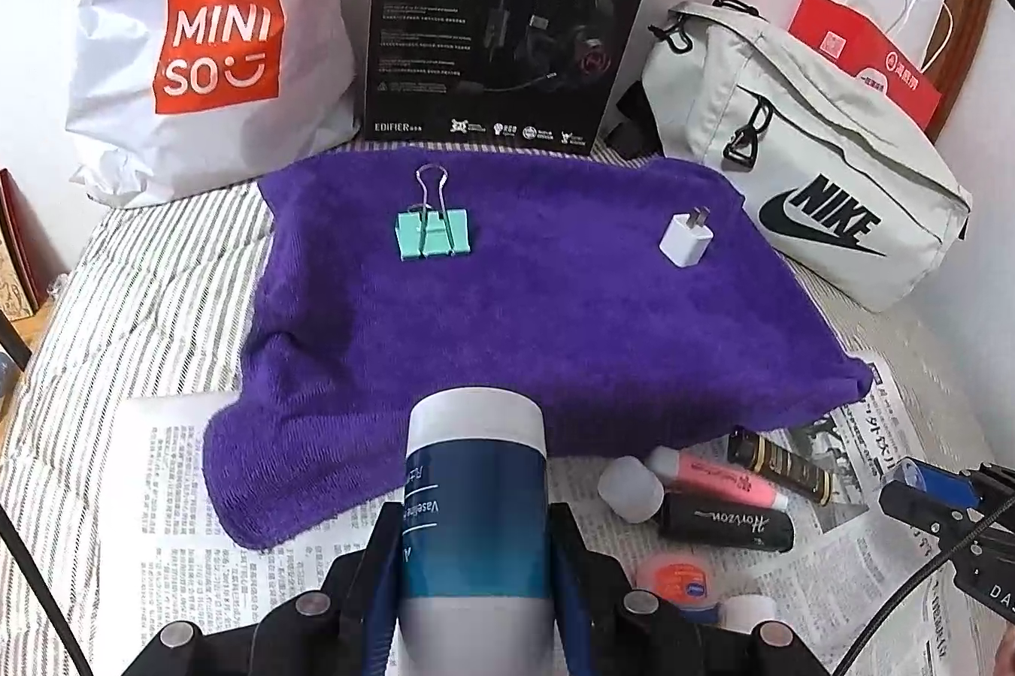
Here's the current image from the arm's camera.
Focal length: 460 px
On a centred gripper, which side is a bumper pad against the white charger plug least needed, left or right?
Left.
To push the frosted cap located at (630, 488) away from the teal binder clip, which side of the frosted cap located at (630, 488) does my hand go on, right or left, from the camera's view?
Left.
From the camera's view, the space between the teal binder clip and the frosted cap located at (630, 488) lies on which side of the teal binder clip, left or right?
Right.
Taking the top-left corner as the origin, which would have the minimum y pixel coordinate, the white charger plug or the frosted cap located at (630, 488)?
The white charger plug.
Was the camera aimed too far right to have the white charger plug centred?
No.
